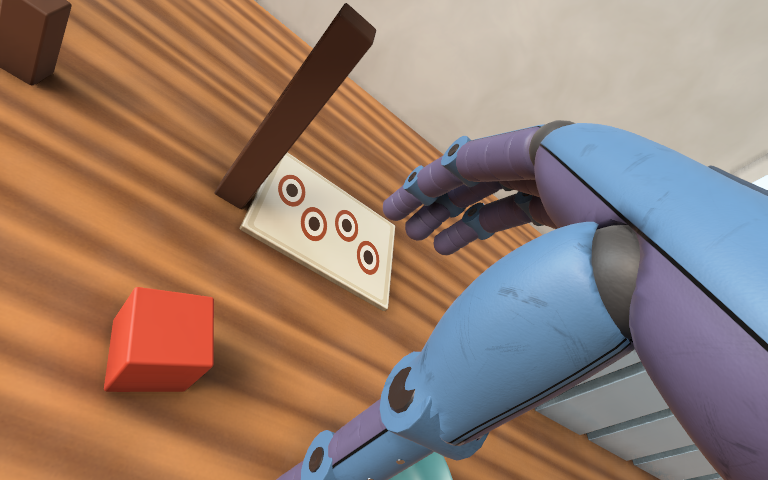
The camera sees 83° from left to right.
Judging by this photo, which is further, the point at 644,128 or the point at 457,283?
the point at 644,128

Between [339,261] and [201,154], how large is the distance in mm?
176

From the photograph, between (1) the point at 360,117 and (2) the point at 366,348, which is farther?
(1) the point at 360,117

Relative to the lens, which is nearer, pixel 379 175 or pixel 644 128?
pixel 379 175

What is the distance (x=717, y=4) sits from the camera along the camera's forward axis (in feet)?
6.756

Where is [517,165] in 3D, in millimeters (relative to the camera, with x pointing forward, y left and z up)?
(140, -43, 24)

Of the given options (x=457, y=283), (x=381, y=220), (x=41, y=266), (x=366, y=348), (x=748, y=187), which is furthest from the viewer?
(x=457, y=283)

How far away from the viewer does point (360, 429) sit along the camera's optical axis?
116 mm

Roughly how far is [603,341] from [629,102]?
9.195 feet

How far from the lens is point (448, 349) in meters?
0.095

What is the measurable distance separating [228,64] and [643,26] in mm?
2344

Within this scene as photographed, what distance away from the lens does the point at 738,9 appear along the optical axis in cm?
206.7

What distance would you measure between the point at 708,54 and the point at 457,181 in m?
2.761

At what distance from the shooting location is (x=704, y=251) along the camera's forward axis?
0.067 meters

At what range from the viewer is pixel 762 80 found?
2.281m

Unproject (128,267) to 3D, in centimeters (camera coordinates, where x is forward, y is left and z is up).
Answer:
(32.3, 19.1, -2.1)

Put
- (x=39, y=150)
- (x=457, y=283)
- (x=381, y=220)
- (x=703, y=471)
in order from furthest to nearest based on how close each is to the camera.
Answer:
(x=703, y=471) > (x=457, y=283) > (x=381, y=220) > (x=39, y=150)

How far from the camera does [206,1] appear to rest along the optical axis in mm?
587

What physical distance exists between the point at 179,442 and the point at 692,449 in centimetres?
68.3

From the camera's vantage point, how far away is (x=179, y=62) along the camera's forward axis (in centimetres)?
48.4

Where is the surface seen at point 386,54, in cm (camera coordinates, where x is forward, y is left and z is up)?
(234.0, -1.4, 100.4)

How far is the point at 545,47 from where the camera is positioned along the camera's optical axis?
225.2 centimetres

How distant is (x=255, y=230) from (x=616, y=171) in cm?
36.5
